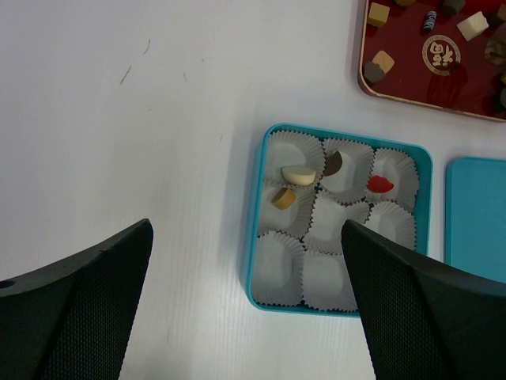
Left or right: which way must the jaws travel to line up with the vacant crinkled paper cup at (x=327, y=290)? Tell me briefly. Right for the vacant crinkled paper cup at (x=327, y=290).
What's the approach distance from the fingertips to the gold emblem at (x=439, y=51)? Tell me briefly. About 0.311 m along the axis.
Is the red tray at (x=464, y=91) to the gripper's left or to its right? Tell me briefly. Confirmed: right.
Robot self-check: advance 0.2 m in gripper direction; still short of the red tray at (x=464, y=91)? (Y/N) Y
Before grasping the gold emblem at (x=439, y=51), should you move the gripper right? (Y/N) Y
